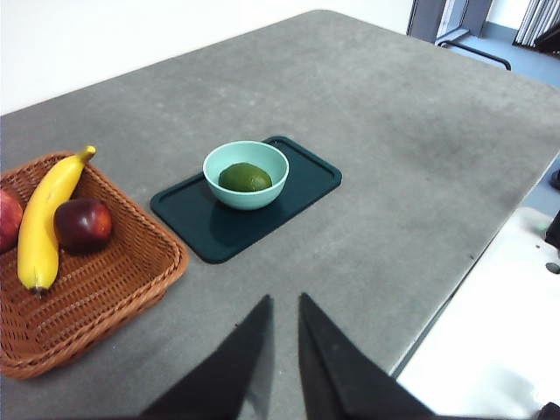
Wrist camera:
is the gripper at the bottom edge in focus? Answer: No, the dark fingers at the bottom are blurry while the tabletop items look fairly sharp.
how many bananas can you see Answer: just one
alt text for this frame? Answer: Fruit in a woven basket and a bowl on a tray, all on a grey tabletop.
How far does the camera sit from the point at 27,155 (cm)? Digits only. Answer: 65.4
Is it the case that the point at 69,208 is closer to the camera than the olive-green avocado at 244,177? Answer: Yes.
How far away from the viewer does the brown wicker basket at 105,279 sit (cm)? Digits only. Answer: 47.3
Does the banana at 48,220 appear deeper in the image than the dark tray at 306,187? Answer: No.
